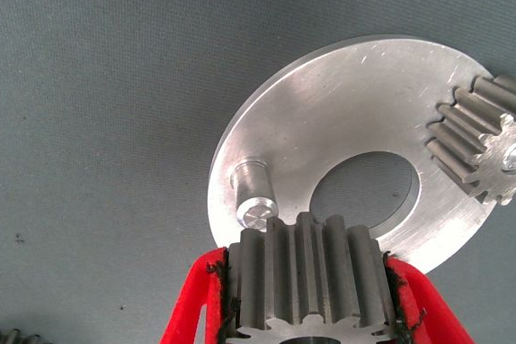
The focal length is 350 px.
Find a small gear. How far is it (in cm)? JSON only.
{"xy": [491, 143], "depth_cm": 11.9}
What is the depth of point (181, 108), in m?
0.13
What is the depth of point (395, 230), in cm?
17.6
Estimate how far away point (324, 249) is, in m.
0.08
